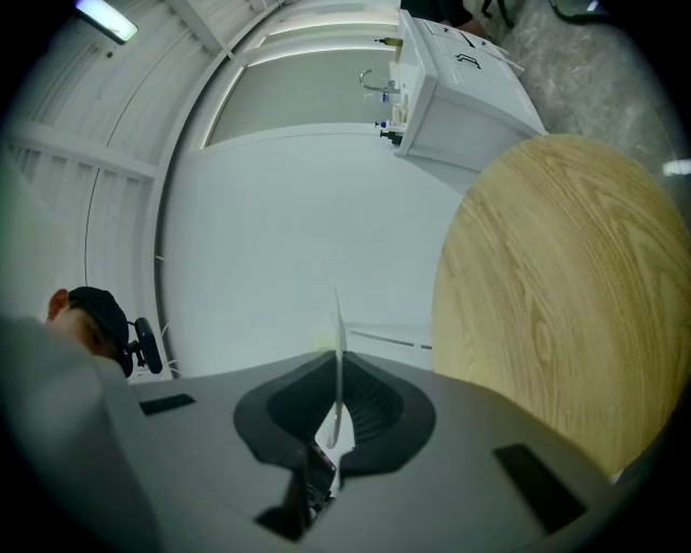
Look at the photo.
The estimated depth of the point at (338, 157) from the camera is 79 cm.
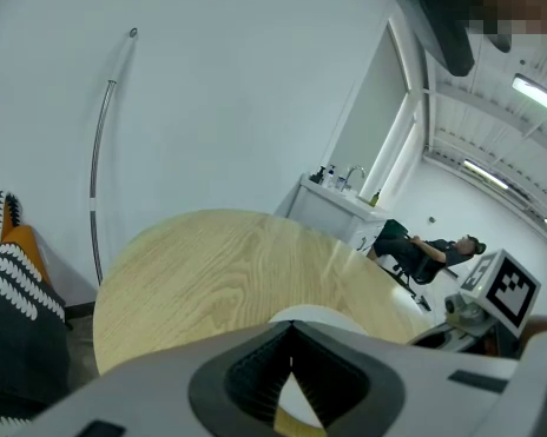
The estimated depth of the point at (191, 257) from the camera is 26 cm.
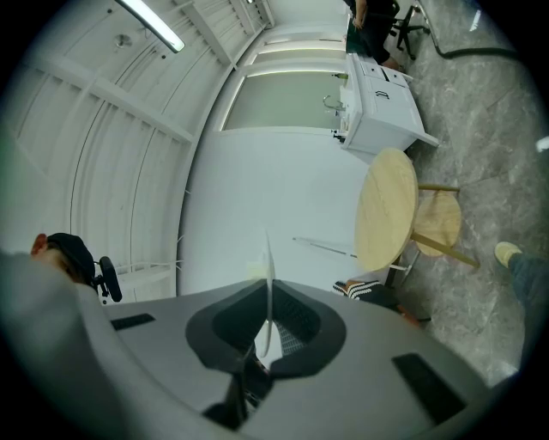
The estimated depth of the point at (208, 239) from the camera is 149 cm.
